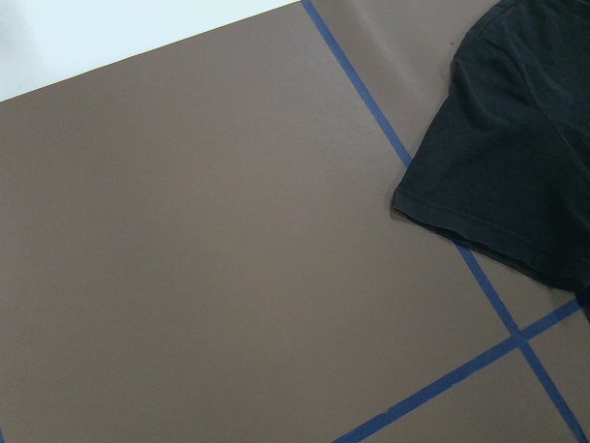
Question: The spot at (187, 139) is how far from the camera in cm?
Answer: 42 cm

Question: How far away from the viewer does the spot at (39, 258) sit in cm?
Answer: 37 cm

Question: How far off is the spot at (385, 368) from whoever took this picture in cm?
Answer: 37 cm

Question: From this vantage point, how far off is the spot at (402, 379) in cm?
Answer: 37 cm

